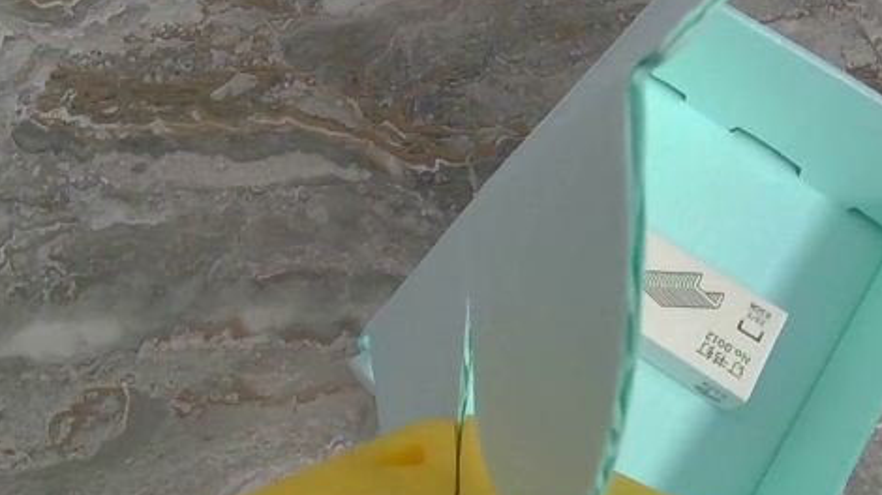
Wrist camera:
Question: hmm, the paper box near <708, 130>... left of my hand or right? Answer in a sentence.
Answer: Pretty sure it's right.

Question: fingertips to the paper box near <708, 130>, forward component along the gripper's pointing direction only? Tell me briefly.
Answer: Approximately 0.167 meters.

